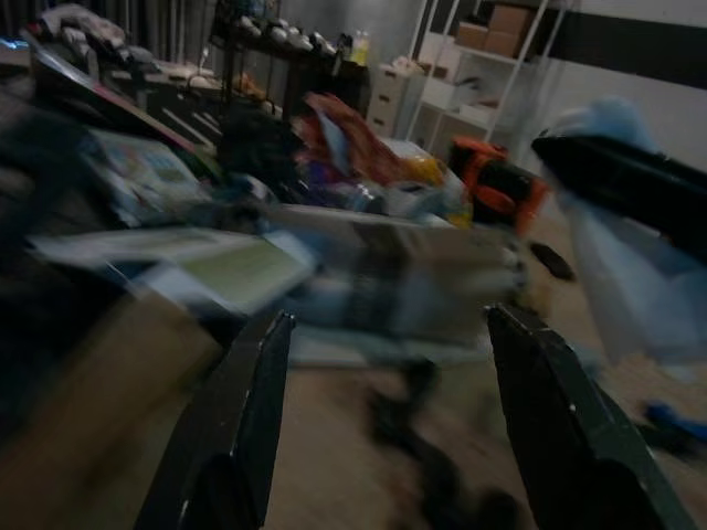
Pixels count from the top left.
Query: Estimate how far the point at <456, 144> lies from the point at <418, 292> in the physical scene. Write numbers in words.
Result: Four hundred five millimetres.
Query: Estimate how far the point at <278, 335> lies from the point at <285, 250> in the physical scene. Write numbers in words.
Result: Two hundred twenty-two millimetres.
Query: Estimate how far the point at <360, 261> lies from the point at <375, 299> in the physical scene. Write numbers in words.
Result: Thirty-one millimetres.
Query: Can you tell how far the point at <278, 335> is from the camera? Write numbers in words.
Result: Ninety-four millimetres.
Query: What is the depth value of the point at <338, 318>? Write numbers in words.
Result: Three hundred seven millimetres.
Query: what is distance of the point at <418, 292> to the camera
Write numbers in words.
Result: Three hundred twelve millimetres.
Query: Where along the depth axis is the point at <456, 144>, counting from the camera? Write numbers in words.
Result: Six hundred fifty-four millimetres.
